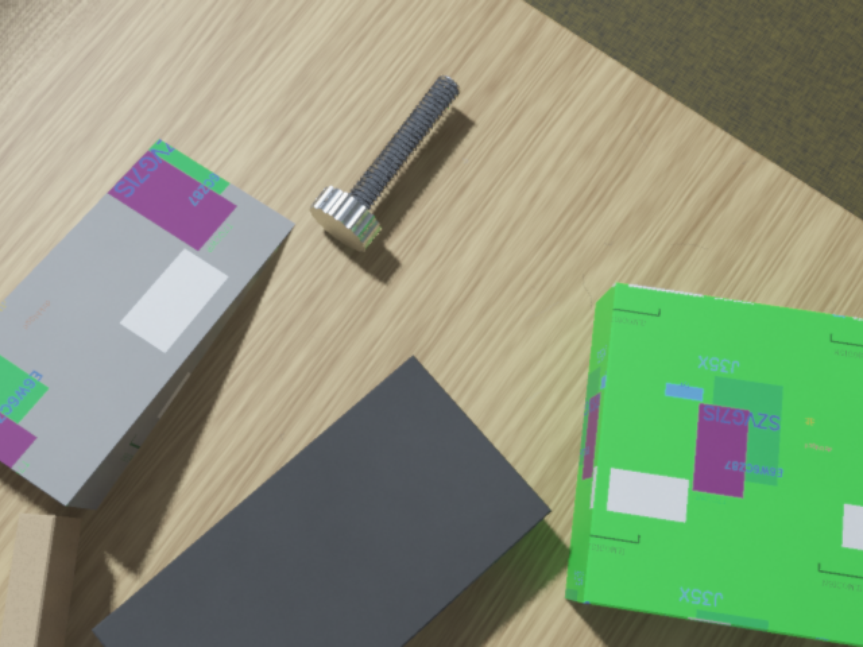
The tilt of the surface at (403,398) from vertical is 90 deg.
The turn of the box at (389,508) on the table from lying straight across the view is 42 deg.
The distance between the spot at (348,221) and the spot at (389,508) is 11.2 cm.
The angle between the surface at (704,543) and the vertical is 90 deg.
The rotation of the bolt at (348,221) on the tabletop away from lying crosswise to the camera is 54 deg.
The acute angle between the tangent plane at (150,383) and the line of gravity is 73 deg.
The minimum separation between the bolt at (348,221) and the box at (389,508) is 4.9 cm.
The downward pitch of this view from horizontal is 77 deg.
